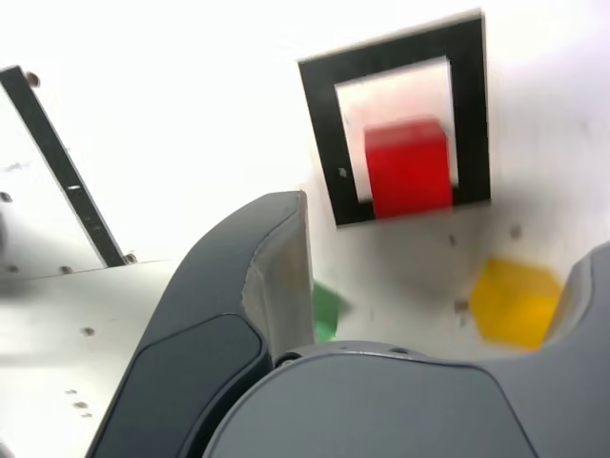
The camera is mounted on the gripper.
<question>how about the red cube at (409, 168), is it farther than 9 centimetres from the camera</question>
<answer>Yes.</answer>
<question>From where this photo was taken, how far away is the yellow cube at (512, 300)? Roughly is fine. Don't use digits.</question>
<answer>Twenty-four centimetres.</answer>
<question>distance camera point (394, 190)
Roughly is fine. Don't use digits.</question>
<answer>Nineteen centimetres.</answer>
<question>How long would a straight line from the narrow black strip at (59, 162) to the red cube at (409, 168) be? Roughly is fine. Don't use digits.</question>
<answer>Twenty-four centimetres.</answer>
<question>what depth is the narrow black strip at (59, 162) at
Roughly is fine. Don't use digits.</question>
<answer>Twenty-six centimetres.</answer>
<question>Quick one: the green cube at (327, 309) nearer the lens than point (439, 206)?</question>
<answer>No.</answer>
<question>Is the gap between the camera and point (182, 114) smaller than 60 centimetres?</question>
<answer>Yes.</answer>
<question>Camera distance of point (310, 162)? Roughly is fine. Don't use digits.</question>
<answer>Twenty-three centimetres.</answer>
